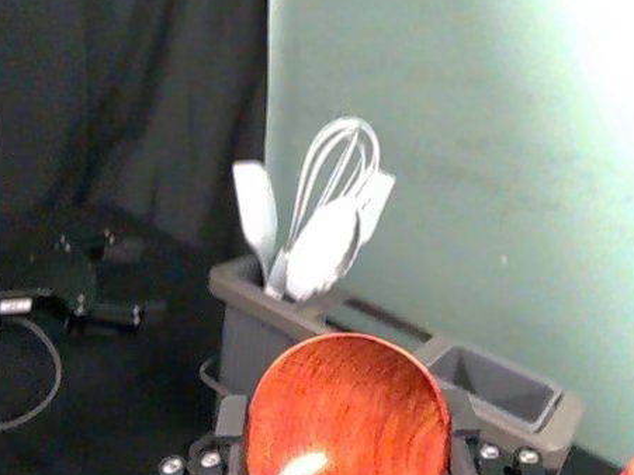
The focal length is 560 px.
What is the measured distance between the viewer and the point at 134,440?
17.43 inches

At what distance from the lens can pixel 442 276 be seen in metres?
0.908

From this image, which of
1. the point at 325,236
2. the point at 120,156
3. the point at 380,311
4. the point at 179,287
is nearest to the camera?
the point at 325,236

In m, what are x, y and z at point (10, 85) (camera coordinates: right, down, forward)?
(-0.433, -0.216, 0.759)

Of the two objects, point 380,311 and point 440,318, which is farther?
point 440,318

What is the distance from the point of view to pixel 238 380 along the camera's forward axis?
1.284ft

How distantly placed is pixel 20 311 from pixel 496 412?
345mm

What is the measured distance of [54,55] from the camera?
783 millimetres

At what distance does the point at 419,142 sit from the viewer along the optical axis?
87.7cm

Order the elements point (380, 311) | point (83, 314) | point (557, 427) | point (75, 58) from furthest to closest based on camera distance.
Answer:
point (75, 58) → point (83, 314) → point (380, 311) → point (557, 427)

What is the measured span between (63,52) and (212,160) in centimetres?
30.7

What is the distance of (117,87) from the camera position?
86.9 cm

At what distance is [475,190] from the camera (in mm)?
840

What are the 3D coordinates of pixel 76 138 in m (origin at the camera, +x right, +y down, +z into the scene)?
(-0.379, -0.157, 0.857)

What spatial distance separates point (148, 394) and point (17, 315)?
13.4 centimetres

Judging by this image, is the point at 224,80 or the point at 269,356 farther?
the point at 224,80

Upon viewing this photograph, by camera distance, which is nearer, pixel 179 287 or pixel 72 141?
pixel 179 287

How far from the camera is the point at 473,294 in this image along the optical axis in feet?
2.888

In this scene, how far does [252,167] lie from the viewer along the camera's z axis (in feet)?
1.273

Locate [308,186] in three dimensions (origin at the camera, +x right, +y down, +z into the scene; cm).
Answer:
(-0.6, -3.4, 36.5)

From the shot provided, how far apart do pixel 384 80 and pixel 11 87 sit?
0.559 m

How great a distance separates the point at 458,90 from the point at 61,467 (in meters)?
0.693

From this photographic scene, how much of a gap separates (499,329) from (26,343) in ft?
2.157
